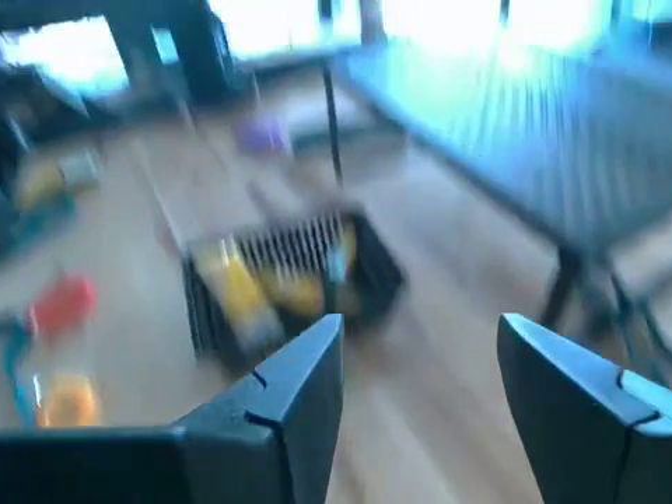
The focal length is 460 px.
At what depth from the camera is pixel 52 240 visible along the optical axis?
0.496 metres

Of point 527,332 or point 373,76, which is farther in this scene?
point 373,76

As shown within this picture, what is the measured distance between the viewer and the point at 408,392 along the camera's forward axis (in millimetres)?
330

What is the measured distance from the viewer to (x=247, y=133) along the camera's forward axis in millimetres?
620

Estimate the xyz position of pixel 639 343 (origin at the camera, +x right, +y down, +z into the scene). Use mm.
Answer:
(241, 73, 334)

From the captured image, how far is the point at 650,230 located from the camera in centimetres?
24.4

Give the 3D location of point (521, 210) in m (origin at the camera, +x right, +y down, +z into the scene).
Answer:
(0.110, -0.025, 0.259)

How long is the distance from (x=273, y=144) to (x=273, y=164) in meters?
0.047

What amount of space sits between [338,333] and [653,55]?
10.788 ft

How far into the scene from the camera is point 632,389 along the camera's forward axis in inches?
2.47

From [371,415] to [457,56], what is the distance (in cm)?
33.2

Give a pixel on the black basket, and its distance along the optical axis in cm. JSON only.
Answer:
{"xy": [287, 282], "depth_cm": 37.8}

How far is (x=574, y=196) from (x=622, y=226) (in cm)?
3.3

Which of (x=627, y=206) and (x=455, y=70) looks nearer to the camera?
(x=627, y=206)

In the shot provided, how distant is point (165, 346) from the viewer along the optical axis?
38.4cm

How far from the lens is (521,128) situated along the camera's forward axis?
322 millimetres

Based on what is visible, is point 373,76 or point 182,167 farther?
point 182,167

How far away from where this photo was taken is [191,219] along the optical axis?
19.80 inches
